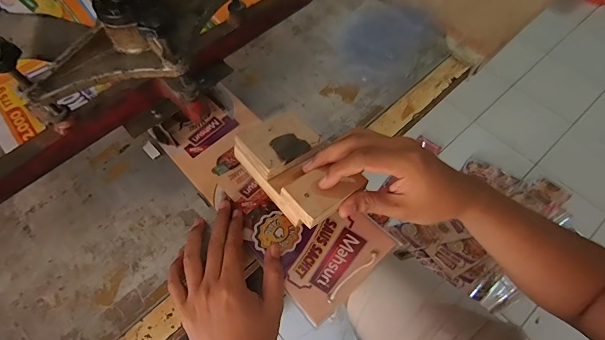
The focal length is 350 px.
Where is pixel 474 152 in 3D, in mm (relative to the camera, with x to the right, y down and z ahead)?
(786, -81, 1581)

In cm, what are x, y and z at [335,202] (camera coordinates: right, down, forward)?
(3.1, 3.0, 32.5)

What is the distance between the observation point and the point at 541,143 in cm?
151.2

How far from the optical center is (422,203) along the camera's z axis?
328mm

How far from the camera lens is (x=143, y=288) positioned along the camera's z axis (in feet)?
1.23

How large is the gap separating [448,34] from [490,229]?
32.9 cm

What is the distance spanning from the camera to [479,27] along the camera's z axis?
1.767ft

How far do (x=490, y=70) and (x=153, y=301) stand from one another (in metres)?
1.86

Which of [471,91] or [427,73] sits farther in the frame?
[471,91]

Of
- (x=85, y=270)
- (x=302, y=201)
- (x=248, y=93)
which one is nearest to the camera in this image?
(x=302, y=201)

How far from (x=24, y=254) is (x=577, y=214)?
1741mm

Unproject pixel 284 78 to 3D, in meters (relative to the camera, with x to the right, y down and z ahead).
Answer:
(-0.027, -0.134, 0.508)

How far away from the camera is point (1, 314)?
368mm

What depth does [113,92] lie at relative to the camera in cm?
39.3

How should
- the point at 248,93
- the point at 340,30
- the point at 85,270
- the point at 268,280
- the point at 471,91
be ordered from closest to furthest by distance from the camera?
1. the point at 268,280
2. the point at 85,270
3. the point at 248,93
4. the point at 340,30
5. the point at 471,91

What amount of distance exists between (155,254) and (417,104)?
39.0 cm

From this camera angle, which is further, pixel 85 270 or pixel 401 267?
pixel 401 267

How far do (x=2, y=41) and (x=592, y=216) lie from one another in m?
1.82

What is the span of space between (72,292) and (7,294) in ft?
0.23

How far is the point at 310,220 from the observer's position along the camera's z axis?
311 millimetres

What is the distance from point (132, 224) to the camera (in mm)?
411

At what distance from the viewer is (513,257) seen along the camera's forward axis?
0.38 meters

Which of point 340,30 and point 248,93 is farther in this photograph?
point 340,30
